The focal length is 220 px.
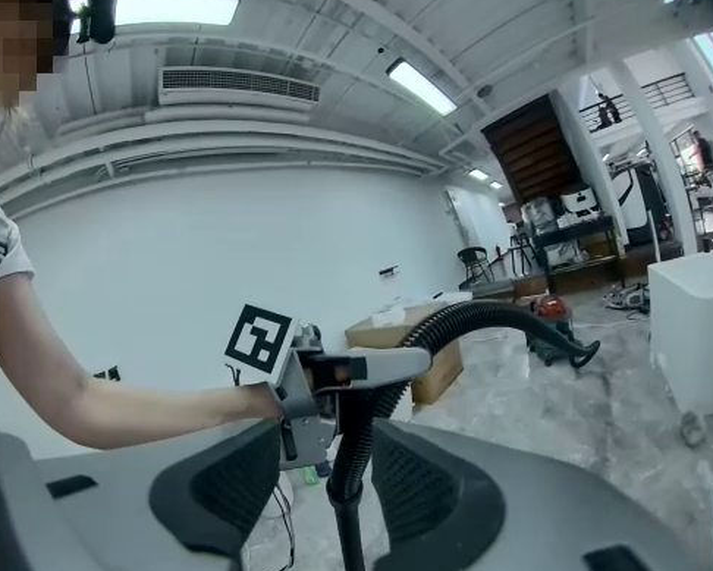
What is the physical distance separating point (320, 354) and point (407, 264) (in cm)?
311.2

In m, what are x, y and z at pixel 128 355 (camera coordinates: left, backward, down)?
(1.614, -1.040, 0.469)

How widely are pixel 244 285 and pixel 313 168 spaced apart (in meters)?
1.726

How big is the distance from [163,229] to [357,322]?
6.720 ft

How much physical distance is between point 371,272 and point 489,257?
4.632 metres

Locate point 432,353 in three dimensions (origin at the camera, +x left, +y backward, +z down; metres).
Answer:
(-0.073, -0.203, 0.063)

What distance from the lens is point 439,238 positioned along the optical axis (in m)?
4.042

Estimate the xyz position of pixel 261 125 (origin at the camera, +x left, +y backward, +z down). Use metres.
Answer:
(0.780, -1.646, -1.437)

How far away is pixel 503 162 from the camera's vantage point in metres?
3.735

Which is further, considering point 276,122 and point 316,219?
point 316,219

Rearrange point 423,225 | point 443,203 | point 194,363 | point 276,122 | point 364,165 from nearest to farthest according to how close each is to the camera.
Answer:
point 194,363, point 276,122, point 364,165, point 423,225, point 443,203

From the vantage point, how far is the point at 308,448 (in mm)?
167

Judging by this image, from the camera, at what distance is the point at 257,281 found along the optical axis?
1.818 metres

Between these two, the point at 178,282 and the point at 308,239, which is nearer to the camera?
the point at 178,282

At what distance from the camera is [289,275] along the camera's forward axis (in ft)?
6.653

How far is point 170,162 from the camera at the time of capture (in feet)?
4.893

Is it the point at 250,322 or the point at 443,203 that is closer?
the point at 250,322

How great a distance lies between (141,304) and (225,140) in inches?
60.56

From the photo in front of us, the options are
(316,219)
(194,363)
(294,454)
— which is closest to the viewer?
(294,454)

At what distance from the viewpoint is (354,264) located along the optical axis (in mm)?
2555

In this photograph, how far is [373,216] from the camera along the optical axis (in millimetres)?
2996

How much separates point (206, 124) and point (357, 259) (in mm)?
1994

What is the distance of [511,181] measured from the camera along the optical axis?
13.439 feet
